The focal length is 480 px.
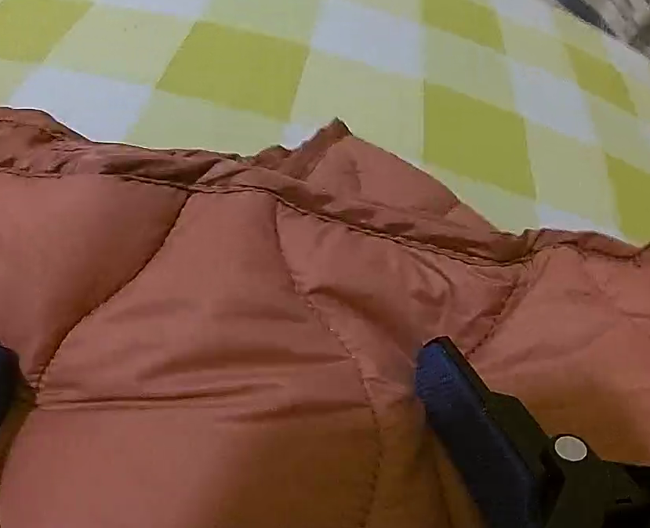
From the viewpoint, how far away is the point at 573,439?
0.254 ft

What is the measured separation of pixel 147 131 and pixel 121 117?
0.01 m

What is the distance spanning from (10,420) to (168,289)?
5.0 cm

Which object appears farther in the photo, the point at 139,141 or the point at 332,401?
the point at 139,141

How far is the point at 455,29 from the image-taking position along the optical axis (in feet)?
0.84

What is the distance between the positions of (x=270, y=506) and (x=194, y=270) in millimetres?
58

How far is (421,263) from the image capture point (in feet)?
0.44

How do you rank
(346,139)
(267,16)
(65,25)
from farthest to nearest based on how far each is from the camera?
(267,16) > (65,25) > (346,139)

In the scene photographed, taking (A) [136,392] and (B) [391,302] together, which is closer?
(A) [136,392]

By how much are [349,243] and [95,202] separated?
0.07 m

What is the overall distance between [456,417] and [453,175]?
0.12 m

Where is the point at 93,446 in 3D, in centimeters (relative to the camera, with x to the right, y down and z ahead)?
(-4.7, 4.0, 8.9)

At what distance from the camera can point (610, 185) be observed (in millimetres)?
223

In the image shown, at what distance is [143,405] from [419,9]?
0.862 feet

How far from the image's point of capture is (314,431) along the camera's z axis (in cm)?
10.1

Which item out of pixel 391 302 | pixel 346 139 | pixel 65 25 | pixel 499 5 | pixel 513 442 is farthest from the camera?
pixel 499 5

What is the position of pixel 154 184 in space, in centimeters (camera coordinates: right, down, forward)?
(-4.6, -2.2, 12.4)

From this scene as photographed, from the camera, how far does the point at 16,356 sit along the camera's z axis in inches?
3.76

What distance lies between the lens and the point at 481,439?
8.9 centimetres

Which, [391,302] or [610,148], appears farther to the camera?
[610,148]

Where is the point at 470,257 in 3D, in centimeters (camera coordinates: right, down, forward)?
(4.5, -0.1, 14.3)

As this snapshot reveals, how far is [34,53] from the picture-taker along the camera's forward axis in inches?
6.94

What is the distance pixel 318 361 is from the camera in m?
0.11
